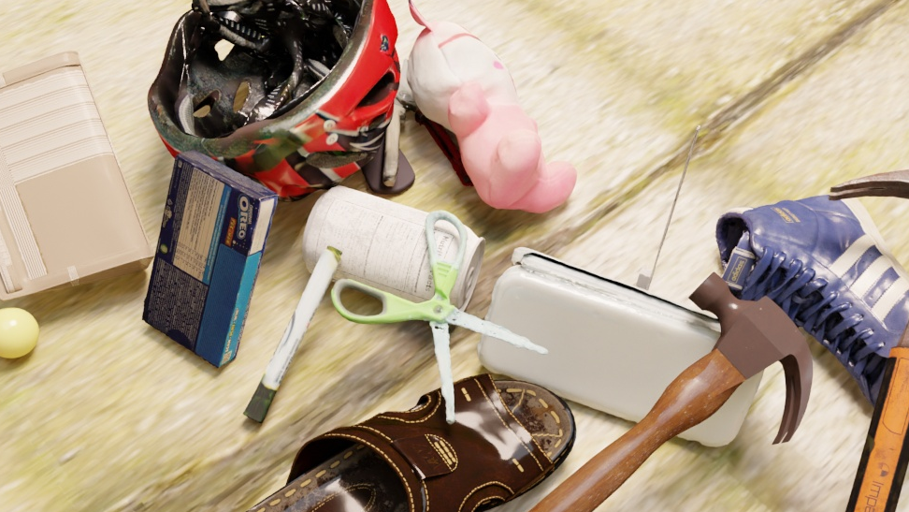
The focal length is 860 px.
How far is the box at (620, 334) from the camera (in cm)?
68.6
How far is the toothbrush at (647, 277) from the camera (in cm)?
66.5
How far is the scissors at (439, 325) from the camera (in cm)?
62.9
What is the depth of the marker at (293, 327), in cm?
66.1
